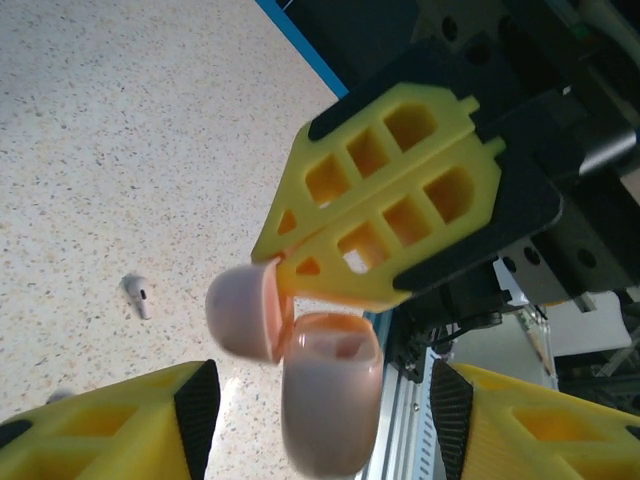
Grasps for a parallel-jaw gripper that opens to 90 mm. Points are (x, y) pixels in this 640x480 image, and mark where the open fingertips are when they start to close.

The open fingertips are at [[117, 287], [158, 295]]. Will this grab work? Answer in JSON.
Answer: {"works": true}

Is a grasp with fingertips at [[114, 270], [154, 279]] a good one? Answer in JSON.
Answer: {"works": false, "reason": "slips"}

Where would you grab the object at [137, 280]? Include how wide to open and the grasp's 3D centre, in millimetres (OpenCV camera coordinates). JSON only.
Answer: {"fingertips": [[114, 297], [161, 299]], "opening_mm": 35, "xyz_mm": [-139, 45, 297]}

